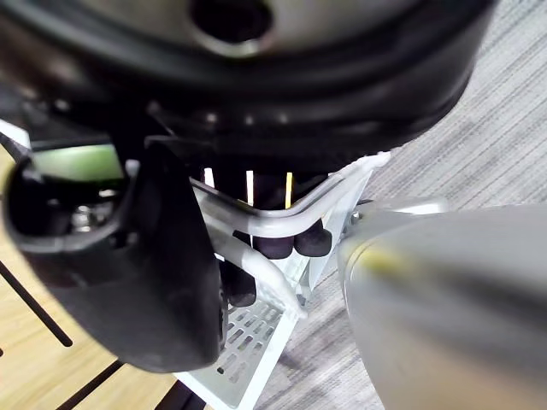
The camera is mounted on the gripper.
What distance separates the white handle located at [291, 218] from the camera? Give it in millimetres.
90 mm
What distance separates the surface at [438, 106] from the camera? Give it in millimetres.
56 mm
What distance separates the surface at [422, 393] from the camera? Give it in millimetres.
106 mm
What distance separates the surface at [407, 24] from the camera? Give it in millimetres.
39 mm
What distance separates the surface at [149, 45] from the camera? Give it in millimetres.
38 mm
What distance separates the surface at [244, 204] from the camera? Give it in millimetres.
88 mm
